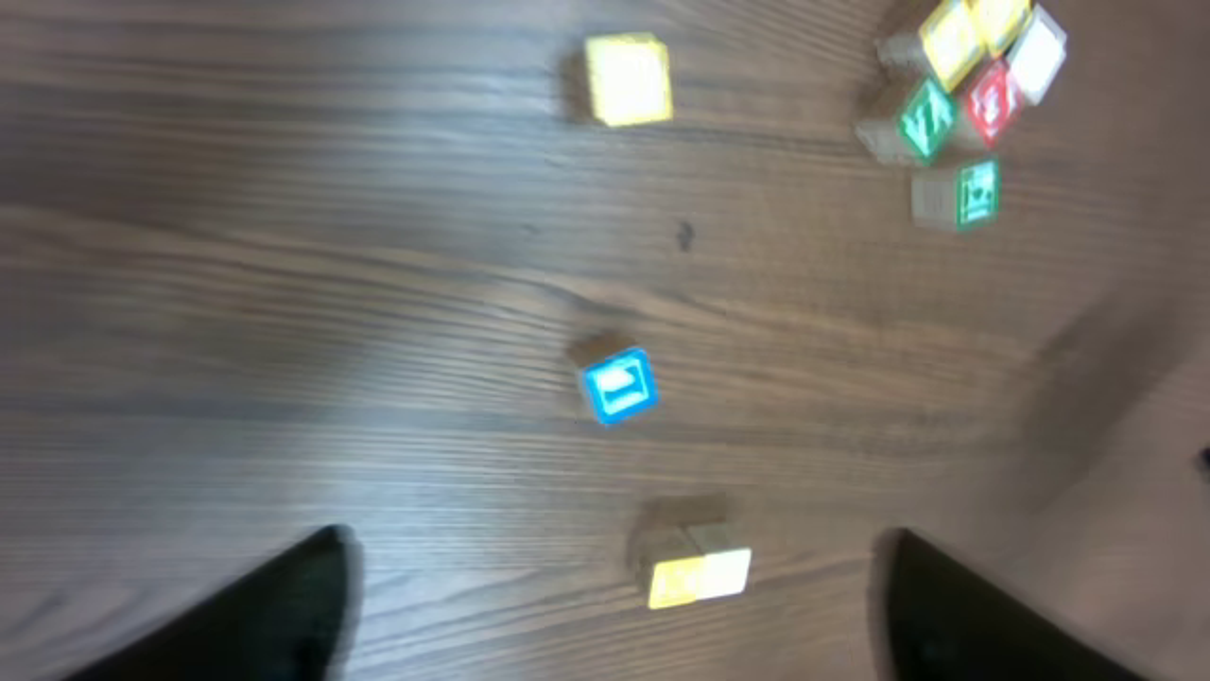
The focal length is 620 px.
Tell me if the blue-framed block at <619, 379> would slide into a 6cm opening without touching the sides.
Yes.
